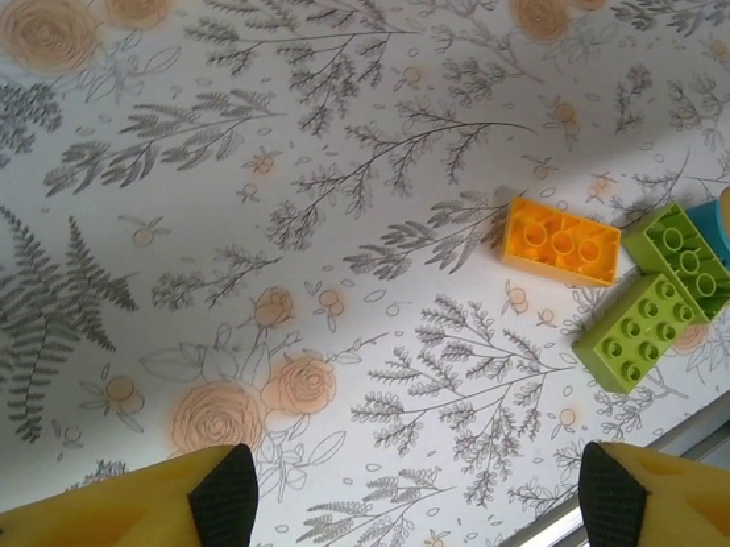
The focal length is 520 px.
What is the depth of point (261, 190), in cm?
24.7
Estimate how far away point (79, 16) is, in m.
0.237
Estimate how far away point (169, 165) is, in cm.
23.7
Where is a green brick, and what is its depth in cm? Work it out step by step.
Pixel: (664, 243)
Edge pixels: (645, 216), (717, 313)
Size in pixels = √((717 − 645)² + (313 − 216)²) = 121 px
Actual size ≈ 6.6 cm
Distance = focal length × actual size ÷ size in pixels = 520 × 6.6 ÷ 121 = 28.4 cm
